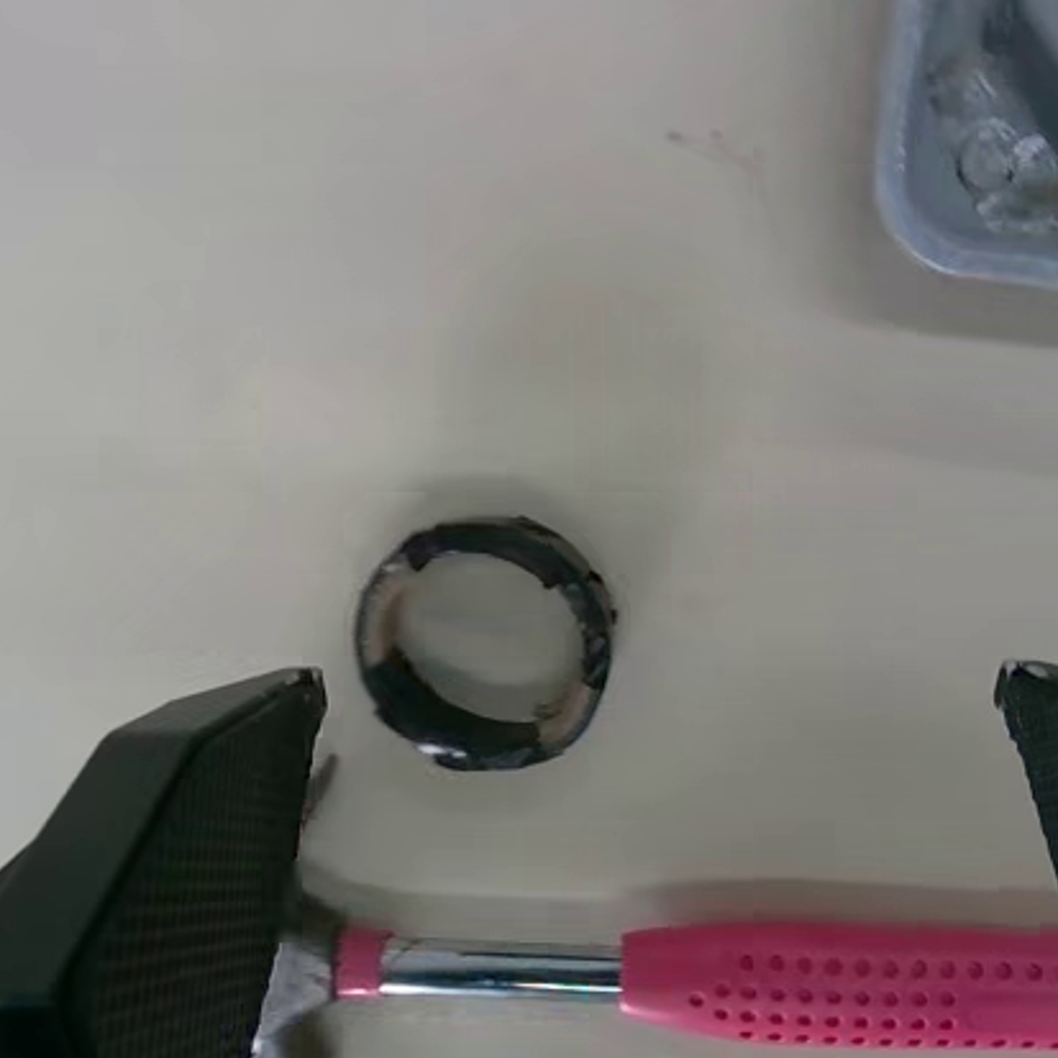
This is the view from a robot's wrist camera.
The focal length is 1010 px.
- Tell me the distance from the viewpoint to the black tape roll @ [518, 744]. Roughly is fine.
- about 182 millimeters
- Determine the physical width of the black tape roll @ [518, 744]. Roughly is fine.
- about 47 millimeters
